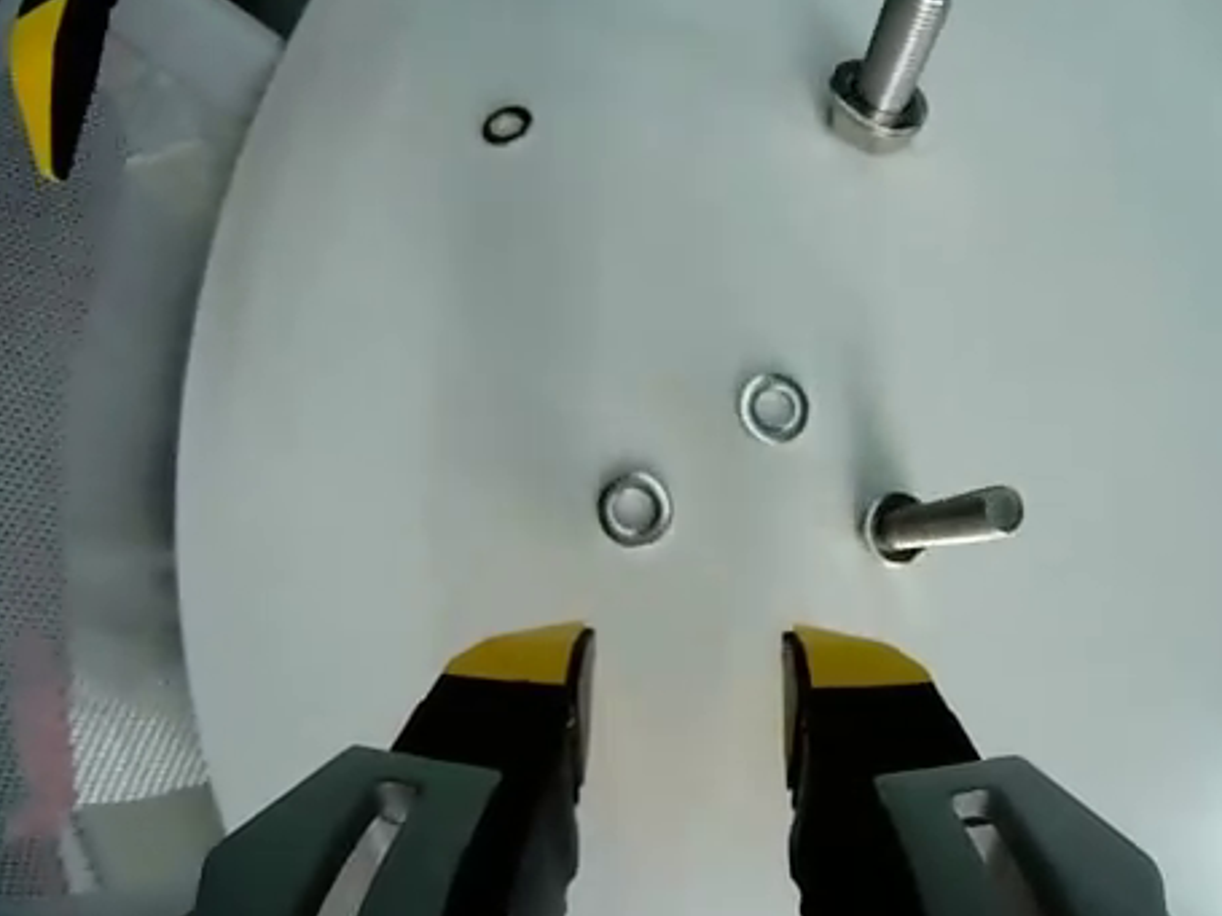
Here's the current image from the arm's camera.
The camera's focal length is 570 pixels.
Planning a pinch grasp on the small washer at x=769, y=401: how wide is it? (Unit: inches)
About 0.7 inches across.
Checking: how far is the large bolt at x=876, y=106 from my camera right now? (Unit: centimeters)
That's 16.4 centimeters.
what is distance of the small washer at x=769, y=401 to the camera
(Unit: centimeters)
Looks like 15.4 centimeters.
